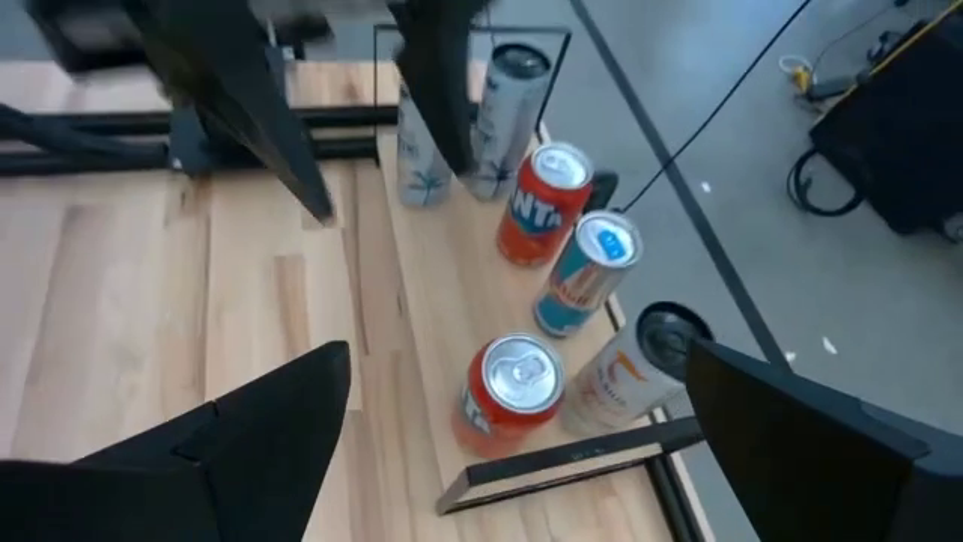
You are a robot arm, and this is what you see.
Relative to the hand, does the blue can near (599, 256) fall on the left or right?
Right, as far as I can tell.
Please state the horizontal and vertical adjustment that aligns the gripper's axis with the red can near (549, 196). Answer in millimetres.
Go 50 millimetres to the right and 29 millimetres down.
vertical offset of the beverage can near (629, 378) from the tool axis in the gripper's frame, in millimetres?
Go 120 millimetres down.
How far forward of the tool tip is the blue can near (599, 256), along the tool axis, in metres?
0.247 metres forward.
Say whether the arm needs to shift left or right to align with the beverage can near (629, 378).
I'd say right.
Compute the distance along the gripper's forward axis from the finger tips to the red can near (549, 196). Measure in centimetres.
31.2 centimetres along the approach axis.
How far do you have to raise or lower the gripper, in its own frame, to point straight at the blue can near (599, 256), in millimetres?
Move the gripper 60 millimetres down.
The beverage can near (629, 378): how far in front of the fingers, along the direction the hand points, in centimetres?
17.7 centimetres forward.
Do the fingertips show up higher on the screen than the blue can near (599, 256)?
No.
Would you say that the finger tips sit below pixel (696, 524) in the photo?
No.
